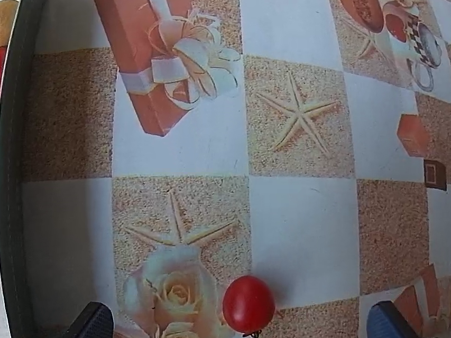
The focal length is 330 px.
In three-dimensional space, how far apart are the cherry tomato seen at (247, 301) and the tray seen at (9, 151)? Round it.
11 cm
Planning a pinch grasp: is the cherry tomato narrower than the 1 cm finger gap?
No
